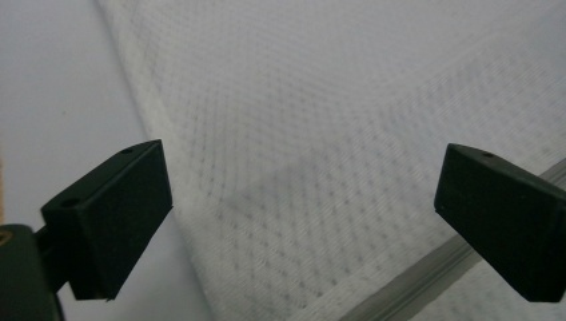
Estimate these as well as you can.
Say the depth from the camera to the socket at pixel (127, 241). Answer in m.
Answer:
No socket in view, so I can't say.
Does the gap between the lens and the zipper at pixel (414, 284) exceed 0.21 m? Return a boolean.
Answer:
false
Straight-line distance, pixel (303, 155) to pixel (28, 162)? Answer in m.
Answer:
approximately 0.146 m
